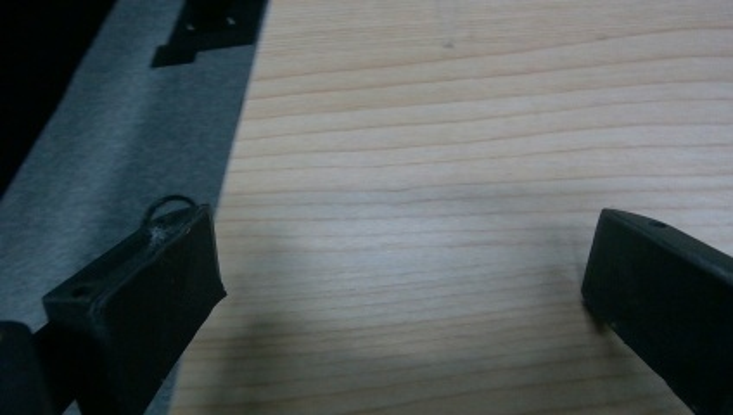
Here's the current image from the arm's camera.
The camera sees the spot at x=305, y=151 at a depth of 5.2 in.
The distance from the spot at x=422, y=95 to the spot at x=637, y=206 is 3.0 in.
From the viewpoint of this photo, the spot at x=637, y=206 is 4.1 in away.
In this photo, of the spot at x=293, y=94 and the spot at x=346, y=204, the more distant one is the spot at x=293, y=94.
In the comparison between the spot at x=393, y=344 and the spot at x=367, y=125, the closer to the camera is the spot at x=393, y=344.
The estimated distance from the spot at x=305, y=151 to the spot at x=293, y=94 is 1.2 in.
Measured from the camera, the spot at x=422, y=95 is 5.3 in away.
